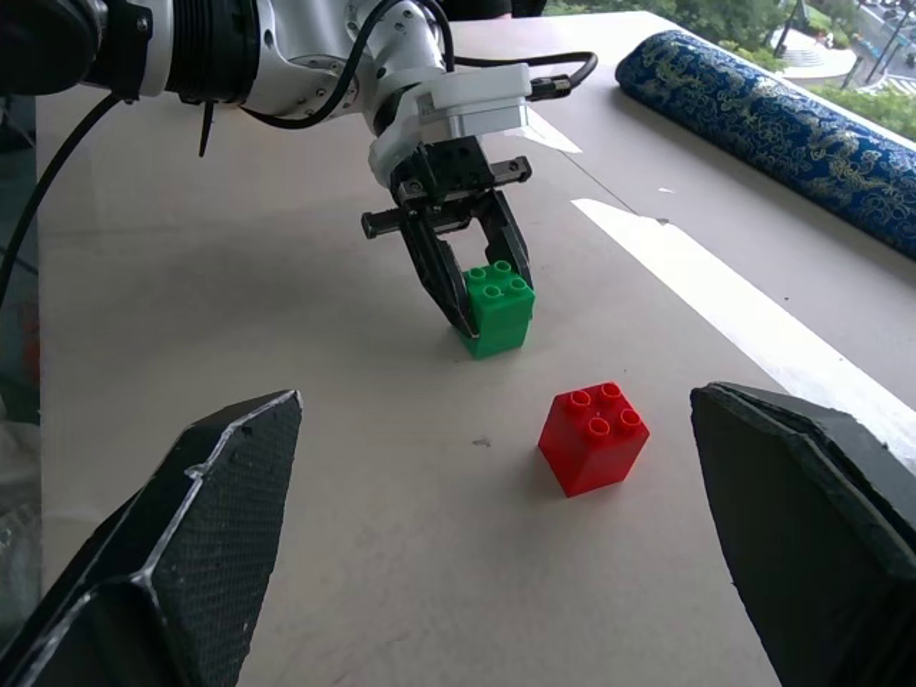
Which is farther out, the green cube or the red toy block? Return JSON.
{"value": "green cube"}
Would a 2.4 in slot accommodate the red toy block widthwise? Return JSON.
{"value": true}
